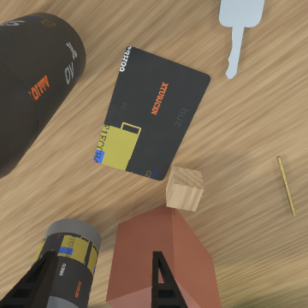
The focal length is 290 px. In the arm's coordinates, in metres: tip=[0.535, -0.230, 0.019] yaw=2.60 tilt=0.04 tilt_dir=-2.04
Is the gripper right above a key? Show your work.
Key: pixel (238, 21)
Where the gripper would land: (128, 132)
Offset right in the image ≈ 0.064 m
Offset up in the image ≈ 0.068 m
Image right, in the arm's axes = (cos(yaw), sin(yaw)) = (cos(2.60), sin(2.60)) = (-0.857, 0.516)
Image up, in the arm's axes = (-sin(yaw), cos(yaw)) = (-0.516, -0.857)
Move = offset right × image right + offset up × image up = 0.064 × (-0.857, 0.516) + 0.068 × (-0.516, -0.857) = (-0.090, -0.025) m
Goal = tip + move = (0.535, -0.230) + (-0.090, -0.025) = (0.445, -0.255) m
Length of the move = √((-0.090)² + (-0.025)²) = 0.093 m
Lined up (within 0.02 m)? 0.093 ≥ 0.02, so no
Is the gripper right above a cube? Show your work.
Cube: pixel (184, 188)
Where the gripper would land: (128, 132)
Offset right in the image ≈ 0.037 m
Offset up in the image ≈ -0.033 m
Image right, in the arm's axes = (cos(yaw), sin(yaw)) = (cos(2.60), sin(2.60)) = (-0.857, 0.516)
Image up, in the arm's axes = (-sin(yaw), cos(yaw)) = (-0.516, -0.857)
Move = offset right × image right + offset up × image up = 0.037 × (-0.857, 0.516) + (-0.033) × (-0.516, -0.857) = (-0.015, 0.047) m
Goal = tip + move = (0.535, -0.230) + (-0.015, 0.047) = (0.520, -0.183) m
Length of the move = √((-0.015)² + 0.047²) = 0.049 m
Lined up (within 0.02 m)? 0.049 ≥ 0.02, so no
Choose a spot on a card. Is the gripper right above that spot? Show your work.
Card: pixel (149, 113)
Where the gripper would land: (128, 132)
Offset right in the image ≈ 0.014 m
Offset up in the image ≈ 0.013 m
Image right, in the arm's axes = (cos(yaw), sin(yaw)) = (cos(2.60), sin(2.60)) = (-0.857, 0.516)
Image up, in the arm's axes = (-sin(yaw), cos(yaw)) = (-0.516, -0.857)
Move = offset right × image right + offset up × image up = 0.014 × (-0.857, 0.516) + 0.013 × (-0.516, -0.857) = (-0.019, -0.004) m
Goal = tip + move = (0.535, -0.230) + (-0.019, -0.004) = (0.516, -0.234) m
Length of the move = √((-0.019)² + (-0.004)²) = 0.019 m
Lined up (within 0.02 m)? 0.019 < 0.02, so yes
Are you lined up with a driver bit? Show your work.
Driver bit: pixel (286, 185)
Where the gripper would land: (128, 132)
Offset right in the image ≈ 0.115 m
Offset up in the image ≈ -0.045 m
Image right, in the arm's axes = (cos(yaw), sin(yaw)) = (cos(2.60), sin(2.60)) = (-0.857, 0.516)
Image up, in the arm's axes = (-sin(yaw), cos(yaw)) = (-0.516, -0.857)
Move = offset right × image right + offset up × image up = 0.115 × (-0.857, 0.516) + (-0.045) × (-0.516, -0.857) = (-0.075, 0.098) m
Goal = tip + move = (0.535, -0.230) + (-0.075, 0.098) = (0.460, -0.132) m
Length of the move = √((-0.075)² + 0.098²) = 0.123 m
Lined up (within 0.02 m)? 0.123 ≥ 0.02, so no
